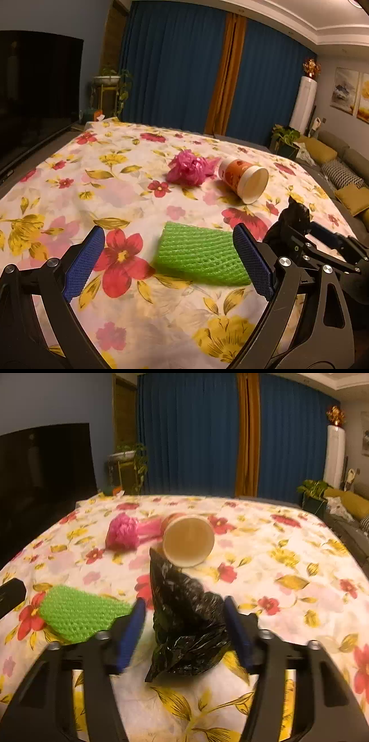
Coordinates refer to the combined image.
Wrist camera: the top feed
1. Tell me the distance from the camera to the pink wad at [188, 169]. Roughly is fine.
about 0.3 metres
2. Which lies at the greater depth: the point at [301, 128] or the point at [89, 128]?
the point at [301, 128]
3. what is distance of the point at [46, 131] to the camera
Roughly is fine.
about 0.9 metres
4. Depth-wise, which is further back, the point at [29, 236] or the point at [140, 79]?
the point at [140, 79]
5. Distance from camera to the point at [237, 81]: does it exceed 5.8 metres? Return a boolean.
false
6. what depth is the point at [269, 93] at
Roughly is fine.
about 2.5 metres
7. How far off is the pink wad at [188, 169] from the point at [140, 79]? Roughly is fine.
about 2.9 metres
